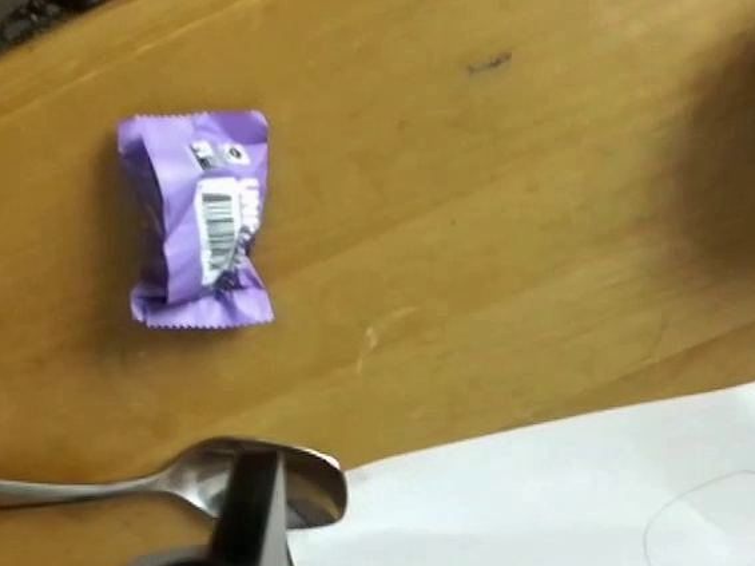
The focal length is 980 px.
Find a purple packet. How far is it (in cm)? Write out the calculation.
Location: (193, 155)
Opposite edges: (191, 115), (197, 328)
Size in the image = √((197 - 191)² + (328 - 115)²) = 213 px
Actual size ≈ 6.7 cm
Distance from the camera = focal length × actual size / size in the image = 980 × 6.7 / 213 = 30.8 cm
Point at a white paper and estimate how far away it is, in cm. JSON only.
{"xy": [560, 557], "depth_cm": 40.5}
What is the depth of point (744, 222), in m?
0.35
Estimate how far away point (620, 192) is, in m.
0.34
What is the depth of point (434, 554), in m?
0.40
